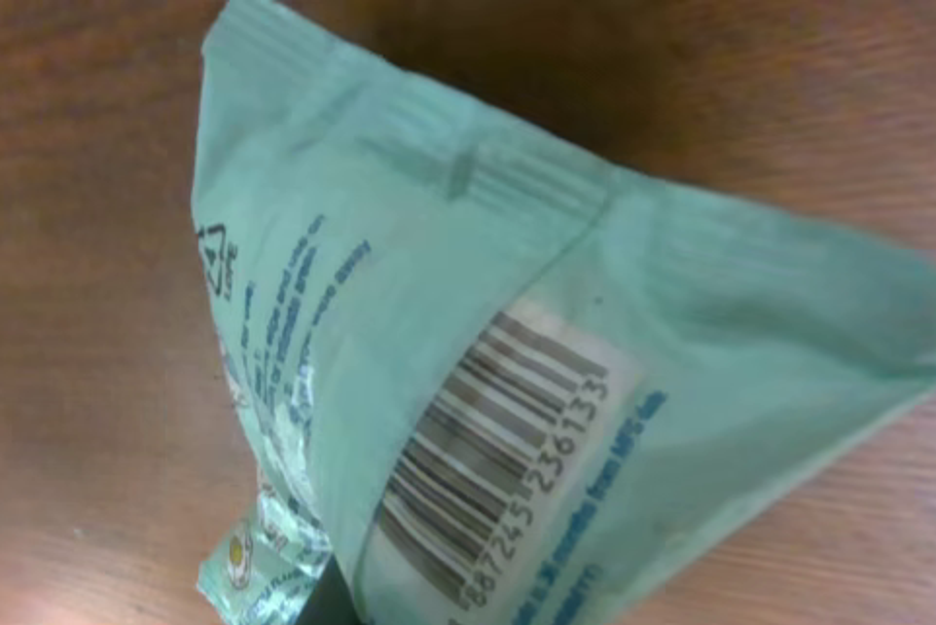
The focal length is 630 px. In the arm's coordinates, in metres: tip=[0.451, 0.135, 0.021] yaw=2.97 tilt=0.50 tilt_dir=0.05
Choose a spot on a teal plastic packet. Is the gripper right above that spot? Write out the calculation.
Teal plastic packet: at (561, 351)
Going straight down, the gripper lands at: (484, 468)
Gap right in the image: about 0.017 m
Gap up in the image: about 0.046 m
Image right, in the arm's axes = (cos(yaw), sin(yaw)) = (cos(2.97), sin(2.97)) = (-0.985, 0.171)
Image up, in the arm's axes = (-sin(yaw), cos(yaw)) = (-0.171, -0.985)
Move = gap right * image right + gap up * image up = 0.017 * (-0.985, 0.171) + 0.046 * (-0.171, -0.985) = (-0.025, -0.042) m
Target = tip + move = (0.451, 0.135) + (-0.025, -0.042) = (0.426, 0.093) m
Length of the move = sqrt((-0.025)^2 + (-0.042)^2) = 0.049 m
Lined up (within 0.02 m)? 0.049 >= 0.02, so no
